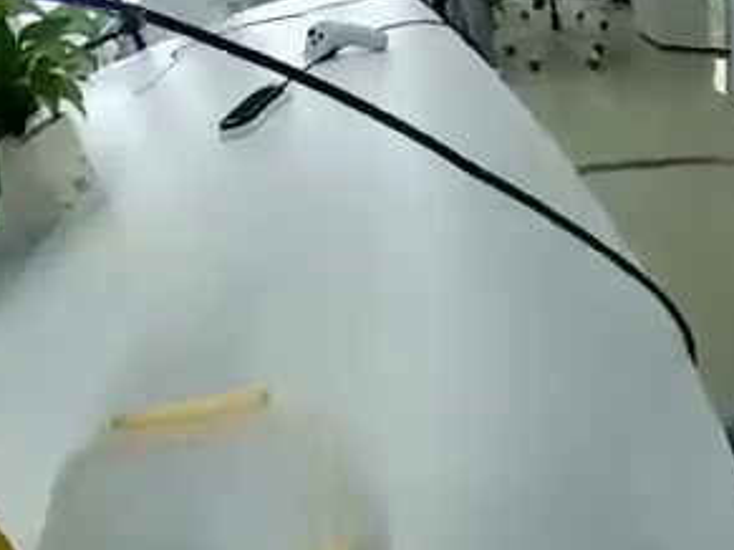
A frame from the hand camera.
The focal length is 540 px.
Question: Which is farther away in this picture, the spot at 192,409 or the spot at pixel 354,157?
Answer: the spot at pixel 354,157

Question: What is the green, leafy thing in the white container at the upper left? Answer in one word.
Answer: Plant

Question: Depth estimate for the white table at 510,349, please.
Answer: 25.9 cm

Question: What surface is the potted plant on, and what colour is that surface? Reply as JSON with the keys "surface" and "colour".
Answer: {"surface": "table", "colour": "white"}

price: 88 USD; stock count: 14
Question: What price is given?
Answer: The price given is 88 USD.

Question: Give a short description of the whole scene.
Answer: A long white table fills most of the view, with a potted plant at the left and a black cable running across it. Further back on the table are a white device and a small black object, and at the bottom is a blurry, pale, see-through object with a yellow strip along its top. The base of a wheeled chair can be seen on the shiny floor at the upper right.

